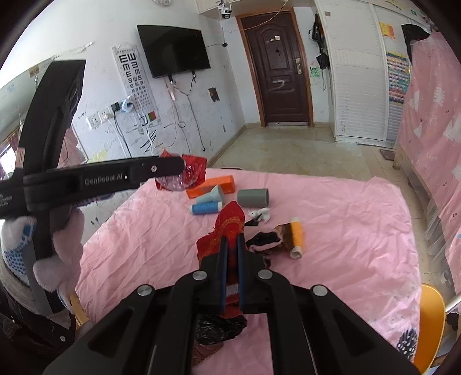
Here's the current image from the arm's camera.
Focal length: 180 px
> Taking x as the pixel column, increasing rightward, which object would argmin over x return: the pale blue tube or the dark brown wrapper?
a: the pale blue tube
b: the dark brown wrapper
a
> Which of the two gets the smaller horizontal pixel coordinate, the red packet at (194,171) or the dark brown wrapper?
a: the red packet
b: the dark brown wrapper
a
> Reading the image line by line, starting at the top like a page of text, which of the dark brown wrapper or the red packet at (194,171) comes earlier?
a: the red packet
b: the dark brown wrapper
a
